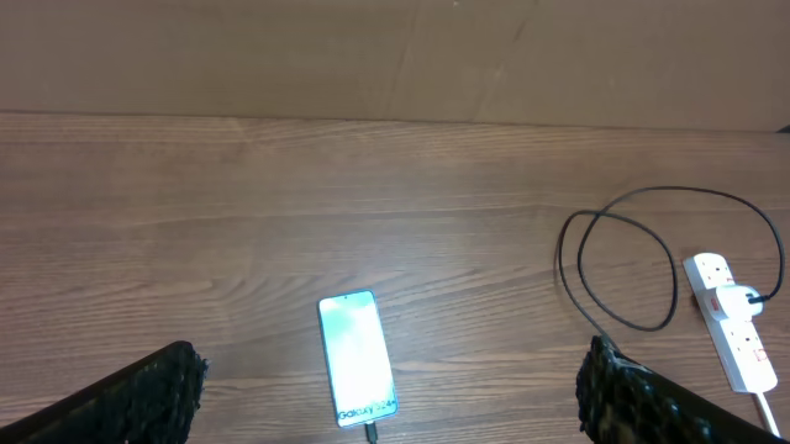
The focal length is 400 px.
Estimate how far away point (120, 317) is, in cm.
48.6
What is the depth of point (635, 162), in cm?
72.4
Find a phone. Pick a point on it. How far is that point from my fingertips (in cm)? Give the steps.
Where the fingertips would meet: pixel (392, 364), depth ≈ 9.5 cm
Phone: pixel (354, 347), depth ≈ 51.3 cm
Ahead = object depth - fingertip depth = 51.3 - 9.5 = 41.8 cm
Right of the fingertips ≈ -5.2 cm
Down from the fingertips ≈ 12.5 cm
Straight-line distance = sqrt(ahead^2 + right^2 + down^2) = sqrt(41.8^2 + (-5.2)^2 + 12.5^2) = 43.9 cm
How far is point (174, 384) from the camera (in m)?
0.084
